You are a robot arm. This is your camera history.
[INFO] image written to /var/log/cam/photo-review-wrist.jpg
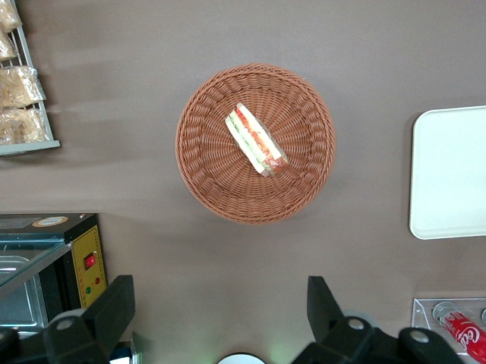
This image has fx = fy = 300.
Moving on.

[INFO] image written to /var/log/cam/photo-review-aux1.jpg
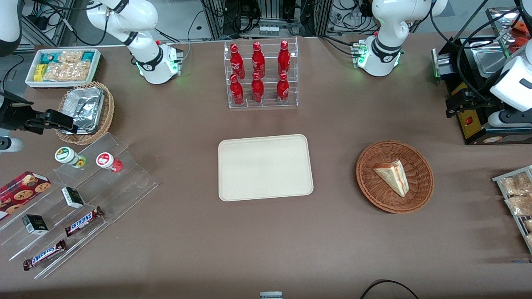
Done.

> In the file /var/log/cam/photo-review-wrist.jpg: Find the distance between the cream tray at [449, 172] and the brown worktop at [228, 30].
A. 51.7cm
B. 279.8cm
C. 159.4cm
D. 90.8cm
A. 51.7cm
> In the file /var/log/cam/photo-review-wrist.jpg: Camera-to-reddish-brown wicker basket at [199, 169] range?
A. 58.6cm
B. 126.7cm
A. 58.6cm
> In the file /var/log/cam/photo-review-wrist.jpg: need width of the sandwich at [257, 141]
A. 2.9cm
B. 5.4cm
B. 5.4cm
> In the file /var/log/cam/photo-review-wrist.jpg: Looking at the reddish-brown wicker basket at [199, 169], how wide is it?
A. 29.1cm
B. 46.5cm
A. 29.1cm
